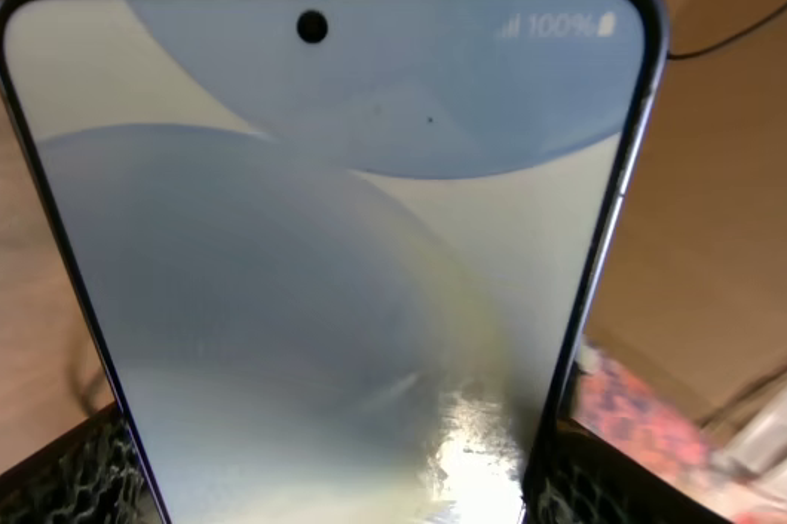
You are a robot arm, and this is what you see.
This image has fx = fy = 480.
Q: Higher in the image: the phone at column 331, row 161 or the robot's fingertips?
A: In the image, the phone at column 331, row 161 appears higher than the robot's fingertips.
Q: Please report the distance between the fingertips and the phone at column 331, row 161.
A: The fingertips are 5.7 centimetres from the phone at column 331, row 161.
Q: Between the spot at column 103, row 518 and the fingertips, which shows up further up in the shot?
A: In the shot, the fingertips appear further up.
